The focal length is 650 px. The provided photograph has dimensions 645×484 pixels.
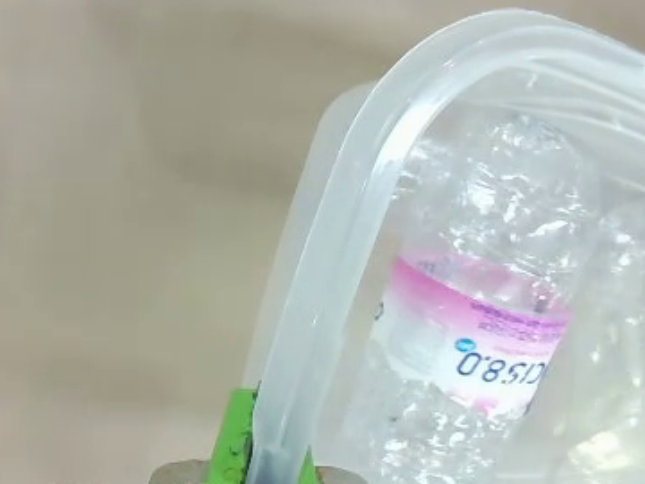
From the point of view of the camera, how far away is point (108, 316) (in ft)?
1.091

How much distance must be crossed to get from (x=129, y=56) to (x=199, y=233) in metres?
0.098

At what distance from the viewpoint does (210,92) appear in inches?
12.28

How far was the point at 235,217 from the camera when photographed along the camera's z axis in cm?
33.7

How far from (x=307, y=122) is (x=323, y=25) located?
0.166 feet

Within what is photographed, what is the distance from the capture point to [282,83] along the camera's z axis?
0.322m

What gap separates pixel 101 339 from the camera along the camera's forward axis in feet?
1.099

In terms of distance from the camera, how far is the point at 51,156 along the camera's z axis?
11.68 inches

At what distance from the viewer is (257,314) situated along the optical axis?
0.358 metres

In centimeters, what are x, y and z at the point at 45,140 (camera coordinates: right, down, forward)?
(-13.3, -5.1, 29.3)

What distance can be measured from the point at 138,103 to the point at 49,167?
5.5 cm

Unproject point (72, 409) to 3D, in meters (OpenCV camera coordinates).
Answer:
(-0.142, 0.096, 0.344)

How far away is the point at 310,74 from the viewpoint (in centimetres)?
32.5

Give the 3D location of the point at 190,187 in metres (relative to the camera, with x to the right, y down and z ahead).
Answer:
(-0.066, -0.028, 0.324)

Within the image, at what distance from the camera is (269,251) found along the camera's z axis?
34.8 centimetres
